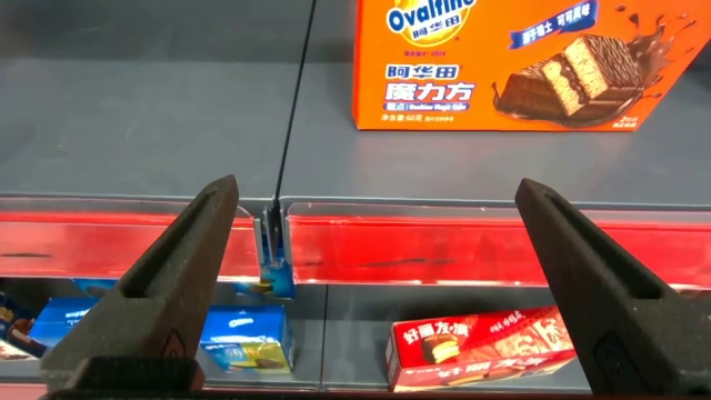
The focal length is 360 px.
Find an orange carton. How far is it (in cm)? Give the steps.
Location: (472, 65)
Opposite edges: (354, 65), (687, 65)
Span in pixels = 687 - 354 = 333 px
Physical span ≈ 18.7 cm
Distance from the camera = focal length * physical span / span in pixels = 360 * 18.7 / 333 = 20.2 cm
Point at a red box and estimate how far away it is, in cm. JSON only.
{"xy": [494, 346], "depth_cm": 46.1}
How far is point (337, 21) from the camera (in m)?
0.321
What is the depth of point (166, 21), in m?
0.315
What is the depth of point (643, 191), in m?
0.208
